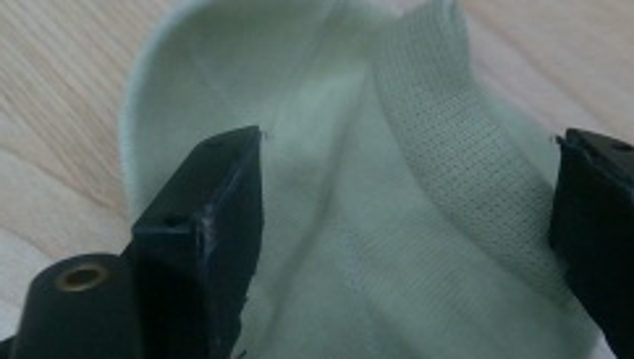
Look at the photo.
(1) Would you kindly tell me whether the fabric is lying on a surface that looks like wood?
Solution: Yes, it is.
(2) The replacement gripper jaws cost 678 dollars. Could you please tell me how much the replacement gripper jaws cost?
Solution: 678 dollars
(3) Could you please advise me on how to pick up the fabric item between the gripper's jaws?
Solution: Pinch a raised fold gently between the jaws and lift slowly so the fabric doesn't snag.
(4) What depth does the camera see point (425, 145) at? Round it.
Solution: Roughly 0.11 m
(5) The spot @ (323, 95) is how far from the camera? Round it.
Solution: Roughly 0.10 m
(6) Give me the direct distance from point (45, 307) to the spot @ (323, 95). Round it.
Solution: Roughly 0.06 m
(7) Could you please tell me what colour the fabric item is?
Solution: Pale green
